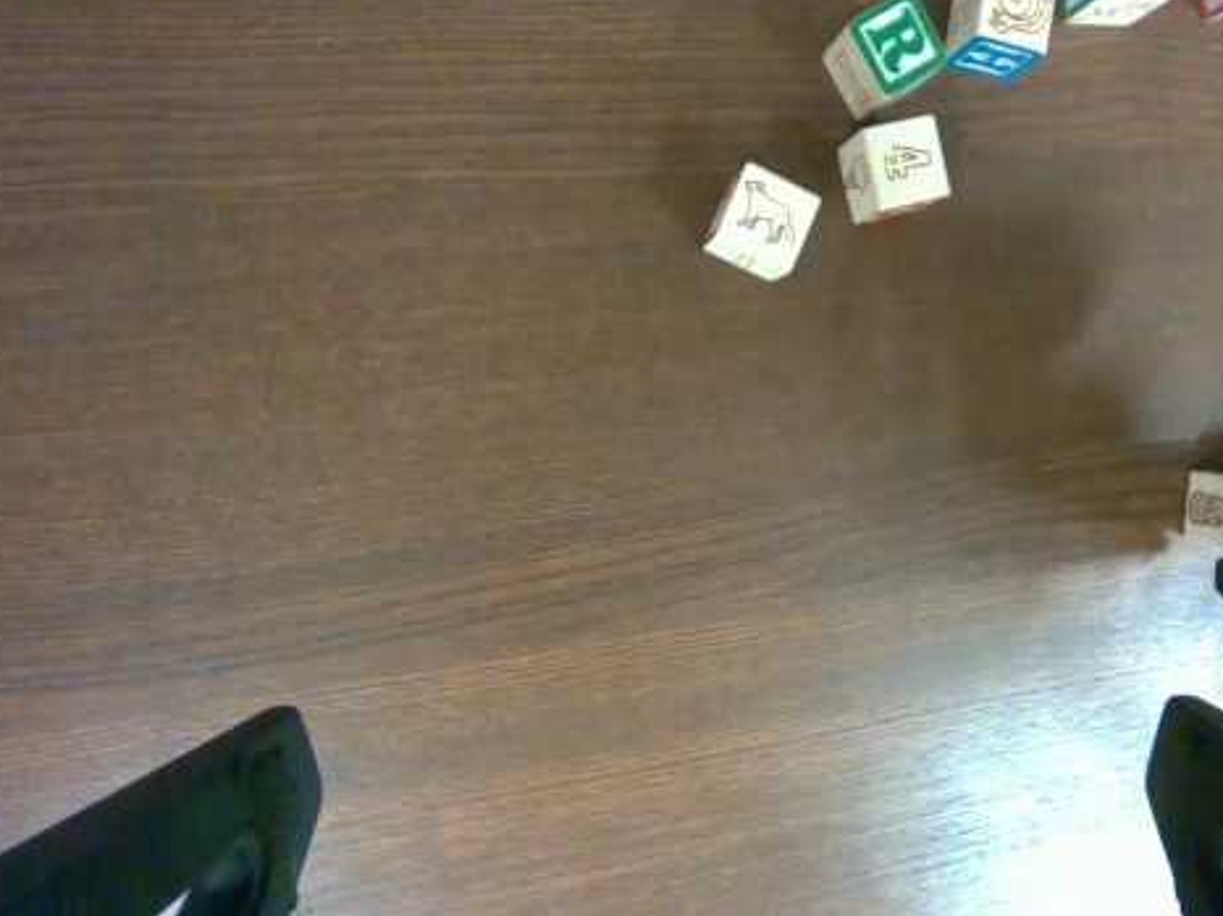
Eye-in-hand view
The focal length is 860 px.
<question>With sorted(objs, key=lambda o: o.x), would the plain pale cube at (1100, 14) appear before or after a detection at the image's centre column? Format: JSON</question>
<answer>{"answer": "after"}</answer>
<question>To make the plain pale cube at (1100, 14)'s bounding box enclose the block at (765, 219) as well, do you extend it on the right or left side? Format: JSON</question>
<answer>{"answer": "left"}</answer>
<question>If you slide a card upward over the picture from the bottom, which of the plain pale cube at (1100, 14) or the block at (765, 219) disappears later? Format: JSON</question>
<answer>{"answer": "the plain pale cube"}</answer>
